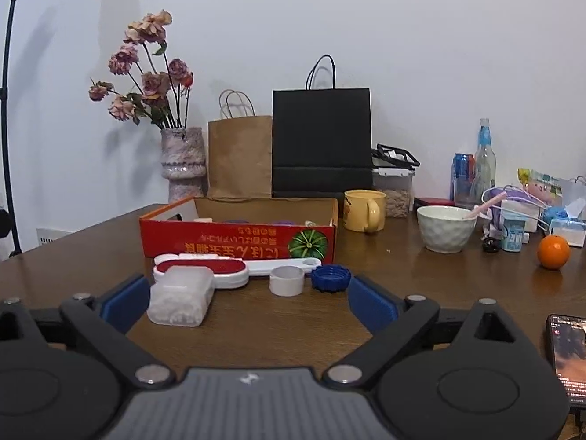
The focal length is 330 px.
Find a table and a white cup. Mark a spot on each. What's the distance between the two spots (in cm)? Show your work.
Table: pixel (448, 297), depth ≈ 35.2 cm
White cup: pixel (286, 280), depth ≈ 39.8 cm
Gap across the image ≈ 21.1 cm
Depth gap = 39.8 - 35.2 = 4.6 cm
Total distance = sqrt(gap across the image^2 + depth gap^2) = sqrt(21.1^2 + 4.6^2) = 21.6 cm
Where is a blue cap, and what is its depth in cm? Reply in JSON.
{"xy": [331, 278], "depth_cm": 39.9}
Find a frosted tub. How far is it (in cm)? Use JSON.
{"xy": [182, 299], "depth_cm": 33.3}
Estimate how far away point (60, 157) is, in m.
1.22
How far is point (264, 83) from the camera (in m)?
0.91
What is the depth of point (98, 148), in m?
1.14
